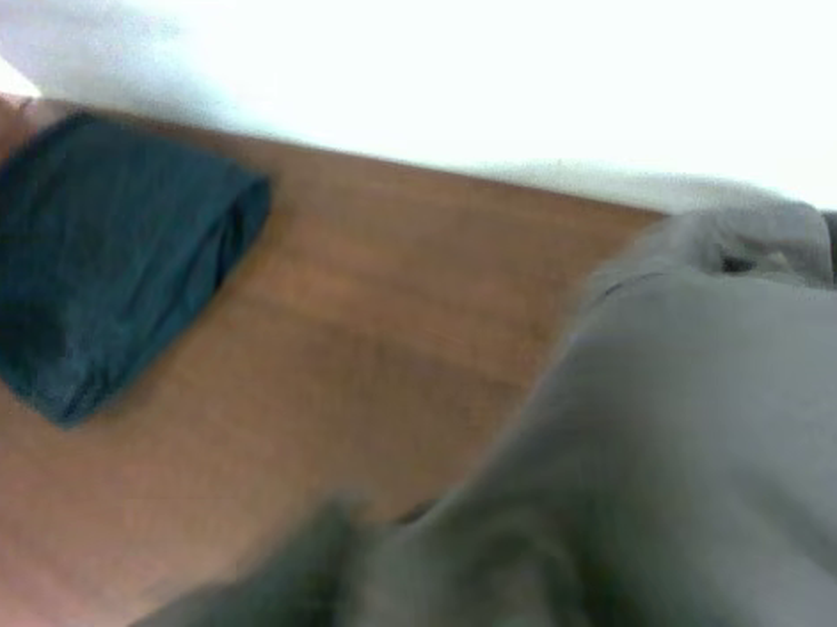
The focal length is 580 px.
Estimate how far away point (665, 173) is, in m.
0.365
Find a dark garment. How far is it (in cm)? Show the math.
Pixel: (102, 237)
Edge pixels: (11, 387), (163, 138)
Size in pixels = √((163 - 11)² + (387 - 138)²) = 292 px
Physical size ≈ 23.6 cm
Distance = focal length × physical size / size in pixels = 580 × 23.6 / 292 = 46.9 cm
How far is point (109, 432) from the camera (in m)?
0.447
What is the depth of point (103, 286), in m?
0.445
